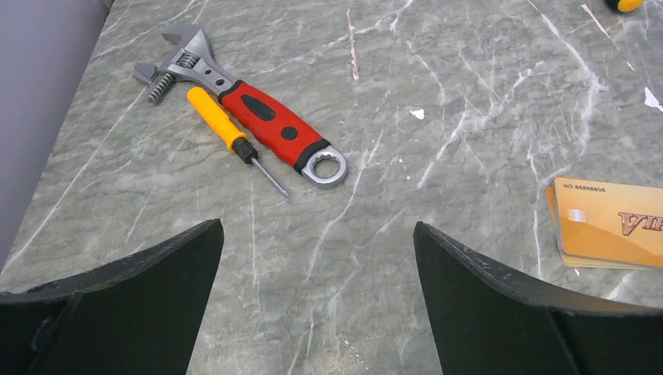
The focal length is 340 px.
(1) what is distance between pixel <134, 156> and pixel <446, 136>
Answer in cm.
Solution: 25.9 centimetres
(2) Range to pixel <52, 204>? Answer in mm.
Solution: 270 millimetres
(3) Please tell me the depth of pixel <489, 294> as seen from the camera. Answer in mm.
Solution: 79 millimetres
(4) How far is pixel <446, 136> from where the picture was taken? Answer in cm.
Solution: 26.3 centimetres
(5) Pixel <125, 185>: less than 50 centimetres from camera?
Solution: yes
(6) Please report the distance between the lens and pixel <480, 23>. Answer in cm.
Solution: 32.3 centimetres
